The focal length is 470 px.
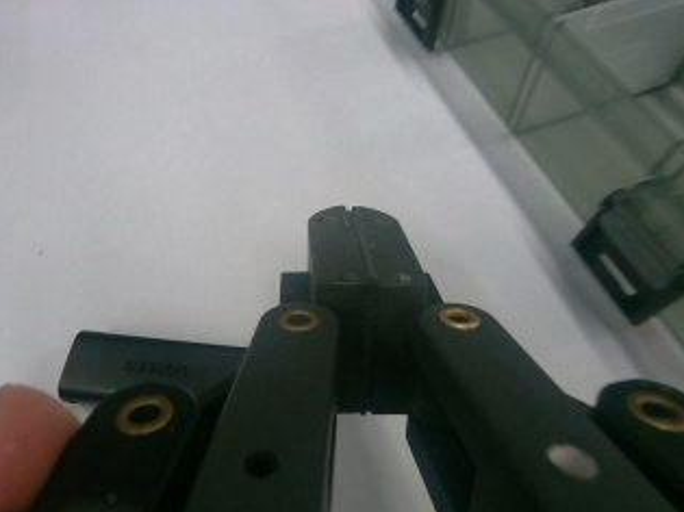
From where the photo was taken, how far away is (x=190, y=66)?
0.594 ft

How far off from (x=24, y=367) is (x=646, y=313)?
16.0 cm

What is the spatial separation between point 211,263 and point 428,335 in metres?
0.085

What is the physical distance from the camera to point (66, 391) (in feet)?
0.341

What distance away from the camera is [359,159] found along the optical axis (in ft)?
0.511

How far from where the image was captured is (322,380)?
0.060 meters

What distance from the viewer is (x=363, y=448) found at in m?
0.112

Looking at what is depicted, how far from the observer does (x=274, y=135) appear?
0.530ft

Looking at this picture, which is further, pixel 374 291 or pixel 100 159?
pixel 100 159

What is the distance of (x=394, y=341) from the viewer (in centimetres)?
8.0

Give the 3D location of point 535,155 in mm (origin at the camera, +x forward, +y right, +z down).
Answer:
(151, 60, -32)

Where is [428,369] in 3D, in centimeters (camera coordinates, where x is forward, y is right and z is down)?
(6.8, 1.2, 1.6)

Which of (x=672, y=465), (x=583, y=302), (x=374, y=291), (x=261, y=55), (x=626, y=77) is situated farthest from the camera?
(x=261, y=55)

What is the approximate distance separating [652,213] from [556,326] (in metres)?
0.036

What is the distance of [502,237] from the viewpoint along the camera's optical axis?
140 millimetres

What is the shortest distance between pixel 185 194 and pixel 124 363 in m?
0.059

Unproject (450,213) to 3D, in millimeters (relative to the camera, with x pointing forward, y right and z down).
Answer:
(144, 32, -13)

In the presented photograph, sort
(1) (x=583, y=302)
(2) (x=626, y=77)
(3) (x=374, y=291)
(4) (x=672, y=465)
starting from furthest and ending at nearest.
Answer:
(2) (x=626, y=77), (1) (x=583, y=302), (3) (x=374, y=291), (4) (x=672, y=465)

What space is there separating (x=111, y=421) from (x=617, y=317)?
12.3 centimetres

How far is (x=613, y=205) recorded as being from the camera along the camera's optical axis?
115 millimetres

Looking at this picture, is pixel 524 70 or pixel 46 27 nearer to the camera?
pixel 524 70

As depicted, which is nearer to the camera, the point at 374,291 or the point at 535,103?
the point at 374,291

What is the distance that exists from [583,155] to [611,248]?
26mm
